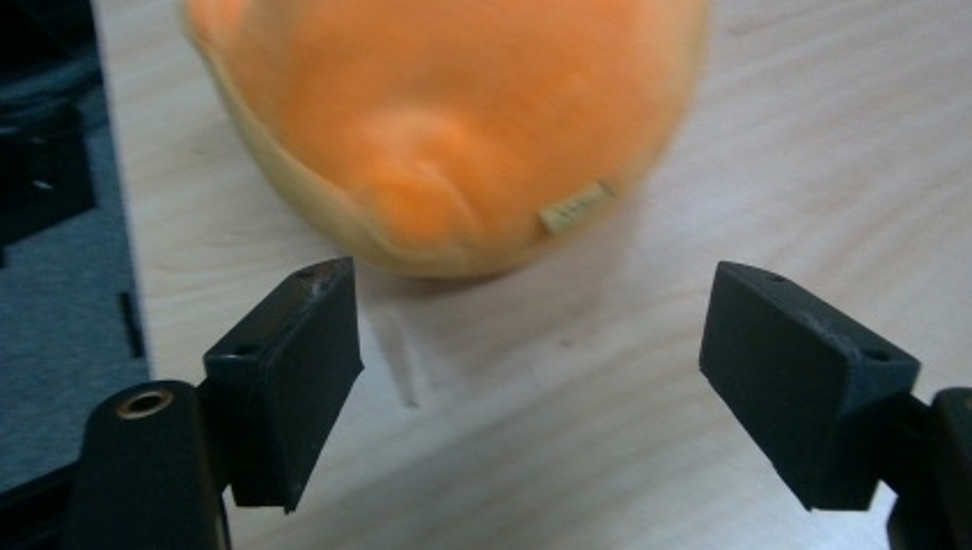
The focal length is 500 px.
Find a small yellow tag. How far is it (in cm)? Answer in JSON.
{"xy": [562, 216], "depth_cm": 13.8}
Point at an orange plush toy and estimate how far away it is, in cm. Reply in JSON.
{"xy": [455, 122], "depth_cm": 12.7}
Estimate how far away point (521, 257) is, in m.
0.148
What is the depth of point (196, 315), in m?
0.185
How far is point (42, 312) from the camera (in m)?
0.919
